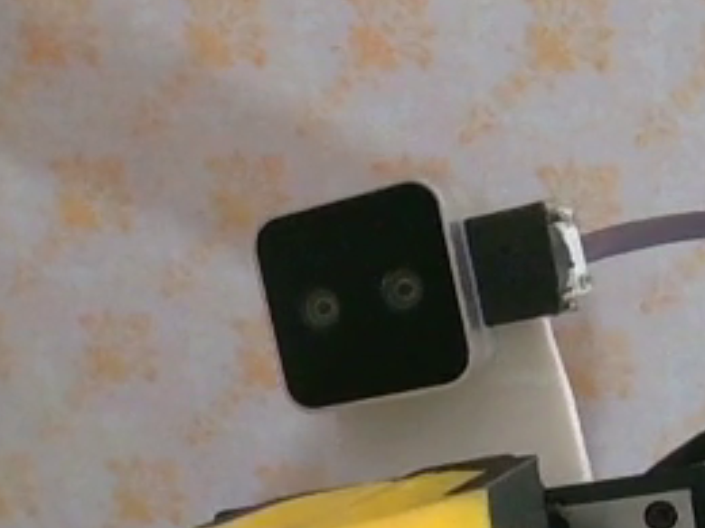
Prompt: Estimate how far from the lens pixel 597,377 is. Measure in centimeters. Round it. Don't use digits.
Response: Sixty-three centimetres

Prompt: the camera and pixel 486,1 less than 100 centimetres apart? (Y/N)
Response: Y

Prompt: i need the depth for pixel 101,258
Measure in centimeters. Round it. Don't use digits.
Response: Sixty-four centimetres

